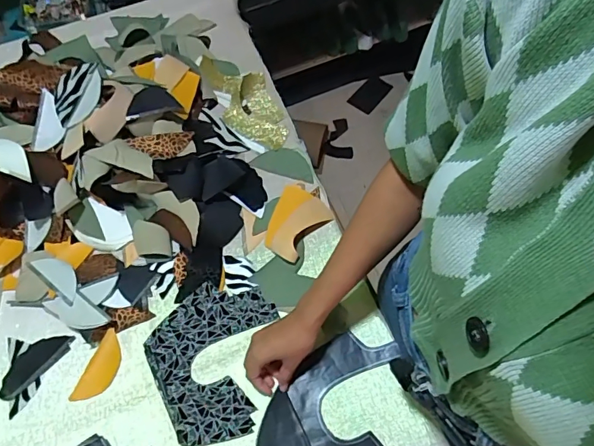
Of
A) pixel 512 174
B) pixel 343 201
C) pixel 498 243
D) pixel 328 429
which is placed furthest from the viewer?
pixel 343 201

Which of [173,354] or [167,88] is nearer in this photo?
[173,354]

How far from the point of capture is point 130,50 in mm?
833

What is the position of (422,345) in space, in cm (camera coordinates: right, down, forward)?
(11.0, 10.8, 39.5)

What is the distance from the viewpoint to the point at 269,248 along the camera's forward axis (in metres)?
0.696

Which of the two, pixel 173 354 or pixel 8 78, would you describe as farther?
pixel 8 78

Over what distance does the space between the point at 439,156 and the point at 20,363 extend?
644 millimetres

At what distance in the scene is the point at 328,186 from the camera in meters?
1.594

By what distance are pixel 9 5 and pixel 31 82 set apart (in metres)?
0.753

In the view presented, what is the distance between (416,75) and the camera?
1.178 feet

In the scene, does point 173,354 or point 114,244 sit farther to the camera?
point 114,244

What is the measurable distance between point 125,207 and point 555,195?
2.121ft

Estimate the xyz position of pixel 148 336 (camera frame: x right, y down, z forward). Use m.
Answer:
(-0.217, 0.165, 0.659)

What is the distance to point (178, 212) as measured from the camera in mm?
709

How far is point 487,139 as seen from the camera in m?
0.275

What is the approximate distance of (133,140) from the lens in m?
0.722

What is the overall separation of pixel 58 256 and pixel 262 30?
0.754 m

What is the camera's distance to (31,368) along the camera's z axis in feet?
2.131

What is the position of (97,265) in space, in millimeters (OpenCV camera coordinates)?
(-309, 66, 698)

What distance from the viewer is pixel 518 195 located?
0.239 m

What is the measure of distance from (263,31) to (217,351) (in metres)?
0.844

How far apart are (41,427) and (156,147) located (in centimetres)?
43.2

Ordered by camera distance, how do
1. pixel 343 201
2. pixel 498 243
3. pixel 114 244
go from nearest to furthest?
pixel 498 243, pixel 114 244, pixel 343 201
